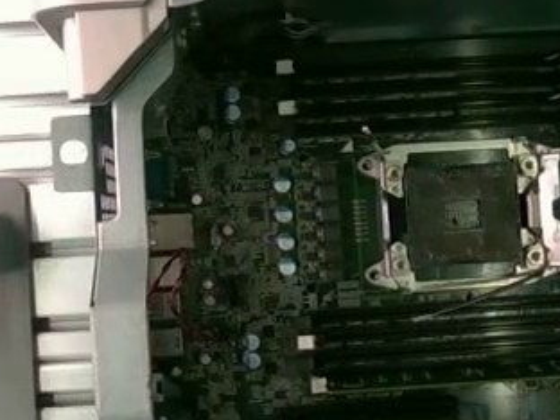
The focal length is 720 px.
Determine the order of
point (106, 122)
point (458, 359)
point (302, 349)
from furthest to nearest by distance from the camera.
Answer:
point (458, 359) > point (302, 349) > point (106, 122)

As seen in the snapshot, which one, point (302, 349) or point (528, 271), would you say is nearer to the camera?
point (302, 349)

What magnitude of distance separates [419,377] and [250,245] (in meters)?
0.108

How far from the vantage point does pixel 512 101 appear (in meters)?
0.374

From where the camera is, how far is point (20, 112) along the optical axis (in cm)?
37.1

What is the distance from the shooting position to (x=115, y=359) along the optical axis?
0.207m

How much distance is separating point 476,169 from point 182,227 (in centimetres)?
15.4

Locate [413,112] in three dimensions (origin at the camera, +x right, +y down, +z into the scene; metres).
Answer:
(0.068, -0.050, 0.370)

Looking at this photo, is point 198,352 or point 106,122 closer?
point 106,122

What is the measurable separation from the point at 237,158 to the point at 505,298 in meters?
0.154

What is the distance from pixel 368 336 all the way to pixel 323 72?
0.135 metres

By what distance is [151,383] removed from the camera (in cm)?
21.0

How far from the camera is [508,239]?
37.2 centimetres

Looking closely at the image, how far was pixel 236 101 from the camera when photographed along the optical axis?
1.184ft

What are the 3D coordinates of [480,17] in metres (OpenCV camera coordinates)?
(0.093, -0.091, 0.339)

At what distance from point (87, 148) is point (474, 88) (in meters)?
0.224

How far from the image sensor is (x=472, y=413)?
14.66 inches

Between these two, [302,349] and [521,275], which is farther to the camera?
[521,275]

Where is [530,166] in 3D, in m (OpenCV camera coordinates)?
(0.127, -0.023, 0.372)

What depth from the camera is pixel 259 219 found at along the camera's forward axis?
36.2 cm

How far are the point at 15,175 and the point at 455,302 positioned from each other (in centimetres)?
23.9

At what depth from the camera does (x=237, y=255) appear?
14.22 inches

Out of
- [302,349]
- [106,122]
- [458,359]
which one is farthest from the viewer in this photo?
[458,359]
